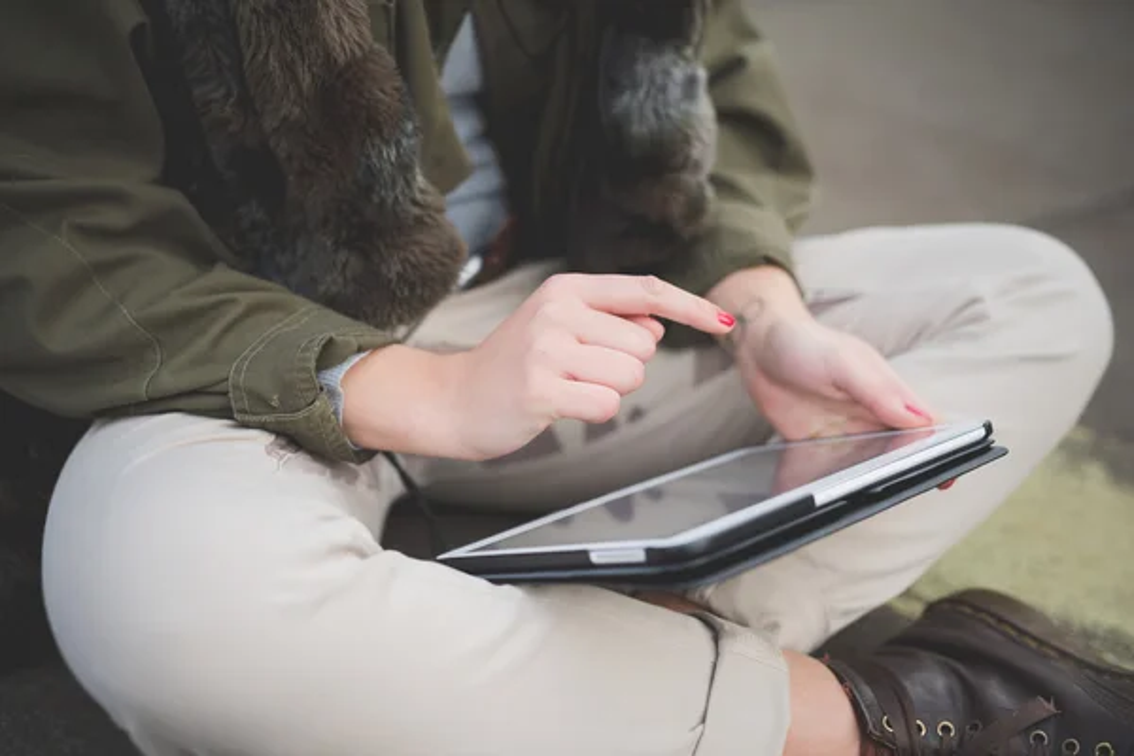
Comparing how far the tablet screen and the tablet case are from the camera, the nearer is the tablet case.
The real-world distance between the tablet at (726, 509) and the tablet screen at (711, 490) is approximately 2.5 in.
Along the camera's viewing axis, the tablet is 33.8 in out.
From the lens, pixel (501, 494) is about 42.1 in away.
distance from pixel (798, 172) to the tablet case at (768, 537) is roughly 17.2 in
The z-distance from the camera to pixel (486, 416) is 32.9 in.
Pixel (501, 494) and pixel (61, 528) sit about 11.5 in from each other.
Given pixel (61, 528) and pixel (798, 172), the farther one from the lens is pixel (798, 172).
